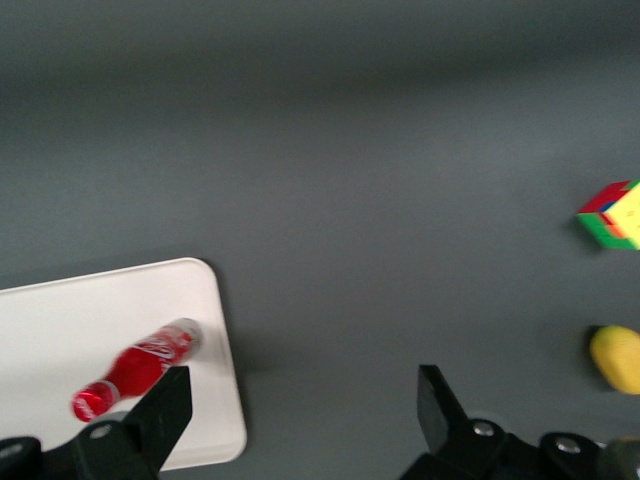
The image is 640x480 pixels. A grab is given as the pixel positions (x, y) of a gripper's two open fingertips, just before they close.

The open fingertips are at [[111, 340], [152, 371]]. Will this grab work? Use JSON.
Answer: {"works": false, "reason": "misses"}

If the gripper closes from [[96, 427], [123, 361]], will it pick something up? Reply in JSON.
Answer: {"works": true}

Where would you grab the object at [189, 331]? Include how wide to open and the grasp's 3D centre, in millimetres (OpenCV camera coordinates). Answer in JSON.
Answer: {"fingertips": [[91, 371], [132, 400]], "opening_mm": 46, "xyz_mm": [-192, 132, 345]}

